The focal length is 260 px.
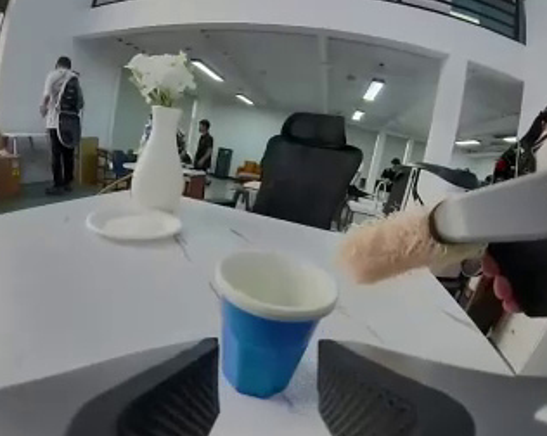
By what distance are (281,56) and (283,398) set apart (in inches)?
181.75

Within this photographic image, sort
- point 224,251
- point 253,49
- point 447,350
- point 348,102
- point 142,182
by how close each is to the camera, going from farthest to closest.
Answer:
point 348,102, point 253,49, point 142,182, point 224,251, point 447,350

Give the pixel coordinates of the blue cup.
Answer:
[272,327]

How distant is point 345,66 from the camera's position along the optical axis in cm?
373.0

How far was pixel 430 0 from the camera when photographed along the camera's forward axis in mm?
2245

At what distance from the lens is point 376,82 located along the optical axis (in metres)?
3.567

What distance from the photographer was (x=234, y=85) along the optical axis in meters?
5.139

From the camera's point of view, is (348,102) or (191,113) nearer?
(348,102)

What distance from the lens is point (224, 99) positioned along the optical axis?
5482 millimetres

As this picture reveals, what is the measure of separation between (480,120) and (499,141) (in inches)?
43.16

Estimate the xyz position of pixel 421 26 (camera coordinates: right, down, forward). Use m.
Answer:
(1.584, -2.017, 2.194)

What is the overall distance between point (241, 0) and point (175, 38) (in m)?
1.797

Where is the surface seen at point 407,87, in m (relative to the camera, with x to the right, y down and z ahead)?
(2.265, -2.186, 3.862)

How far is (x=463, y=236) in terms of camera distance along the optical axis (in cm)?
12.6

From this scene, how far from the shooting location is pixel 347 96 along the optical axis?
15.661 ft

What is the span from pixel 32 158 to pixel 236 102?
13.339ft

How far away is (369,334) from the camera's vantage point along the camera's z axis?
24.4 centimetres
